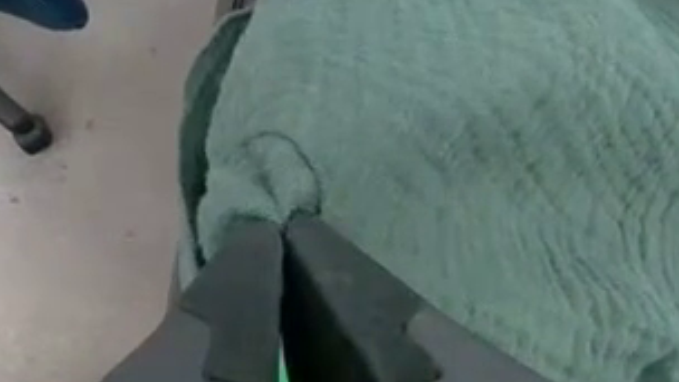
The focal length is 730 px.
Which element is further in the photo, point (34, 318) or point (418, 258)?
point (34, 318)

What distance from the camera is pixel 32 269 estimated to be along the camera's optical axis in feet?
3.510

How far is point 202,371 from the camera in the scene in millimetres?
61

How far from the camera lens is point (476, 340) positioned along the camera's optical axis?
0.229 ft

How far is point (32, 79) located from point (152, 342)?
112.2 centimetres

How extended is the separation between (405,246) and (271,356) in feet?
0.296

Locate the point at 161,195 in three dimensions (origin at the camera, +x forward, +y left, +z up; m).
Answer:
(1.093, 0.274, -0.008)

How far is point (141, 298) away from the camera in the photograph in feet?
3.563

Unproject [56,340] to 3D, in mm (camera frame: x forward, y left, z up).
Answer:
(1072, 431, -231)

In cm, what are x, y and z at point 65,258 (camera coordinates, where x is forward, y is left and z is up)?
(107.5, 42.1, -10.5)

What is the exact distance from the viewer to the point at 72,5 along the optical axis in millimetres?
649

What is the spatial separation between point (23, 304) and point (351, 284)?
43.87 inches

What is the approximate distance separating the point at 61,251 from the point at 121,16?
379 millimetres

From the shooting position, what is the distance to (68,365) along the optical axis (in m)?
1.074

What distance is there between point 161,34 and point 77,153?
0.228 meters

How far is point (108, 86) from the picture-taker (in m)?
1.084

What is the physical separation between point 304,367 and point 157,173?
3.414 feet

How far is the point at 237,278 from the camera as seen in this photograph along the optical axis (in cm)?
7.9

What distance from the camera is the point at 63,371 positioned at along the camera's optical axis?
42.23 inches
